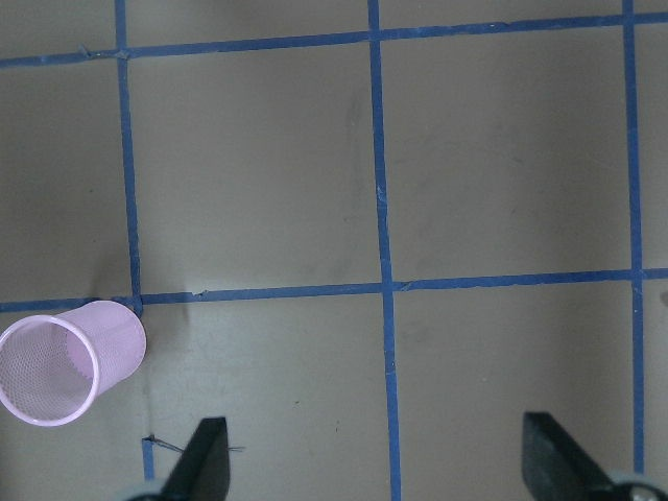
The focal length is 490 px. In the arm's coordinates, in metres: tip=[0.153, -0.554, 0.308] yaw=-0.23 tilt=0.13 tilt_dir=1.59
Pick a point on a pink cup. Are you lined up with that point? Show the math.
Pink cup: pixel (61, 360)
Spot straight below the gripper: (360, 313)
Gap right in the image ≈ -0.290 m
Gap up in the image ≈ -0.037 m
Image right, in the arm's axes = (cos(yaw), sin(yaw)) = (cos(-0.23), sin(-0.23)) = (0.974, -0.228)
Image up, in the arm's axes = (-sin(yaw), cos(yaw)) = (0.228, 0.974)
Move = gap right × image right + gap up × image up = -0.290 × (0.974, -0.228) + (-0.037) × (0.228, 0.974) = (-0.291, 0.030) m
Goal = tip + move = (0.153, -0.554) + (-0.291, 0.030) = (-0.138, -0.524) m
Distance to move = √((-0.291)² + 0.030²) = 0.293 m
Lined up (within 0.02 m)? 0.293 ≥ 0.02, so no
